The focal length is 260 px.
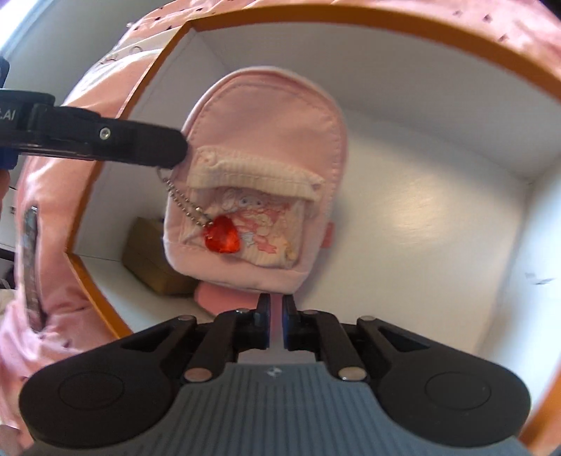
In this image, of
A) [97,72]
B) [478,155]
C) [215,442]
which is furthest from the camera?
[97,72]

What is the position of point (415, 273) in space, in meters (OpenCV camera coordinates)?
(0.100, 0.027, 0.176)

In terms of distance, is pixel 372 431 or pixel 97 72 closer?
pixel 372 431

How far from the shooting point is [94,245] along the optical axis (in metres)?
0.176

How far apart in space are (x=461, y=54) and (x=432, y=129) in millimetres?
88

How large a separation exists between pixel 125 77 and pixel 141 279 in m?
0.257

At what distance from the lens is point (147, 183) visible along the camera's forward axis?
0.203 m

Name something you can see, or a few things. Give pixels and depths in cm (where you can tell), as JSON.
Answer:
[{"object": "tan box", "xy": [151, 260], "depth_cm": 19.1}, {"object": "heart charm", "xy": [223, 239]}]

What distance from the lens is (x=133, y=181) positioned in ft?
0.624

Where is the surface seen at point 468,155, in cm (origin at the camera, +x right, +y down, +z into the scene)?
(15.7, -6.7, 17.0)

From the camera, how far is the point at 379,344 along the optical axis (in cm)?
6.9

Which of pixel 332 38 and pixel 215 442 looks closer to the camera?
pixel 215 442

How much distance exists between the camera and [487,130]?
13.6 cm

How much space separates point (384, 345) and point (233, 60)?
0.808ft

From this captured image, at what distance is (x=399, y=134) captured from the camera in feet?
0.641

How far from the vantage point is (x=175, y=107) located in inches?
7.62

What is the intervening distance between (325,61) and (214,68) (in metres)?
0.105

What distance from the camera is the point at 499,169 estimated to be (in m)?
0.157
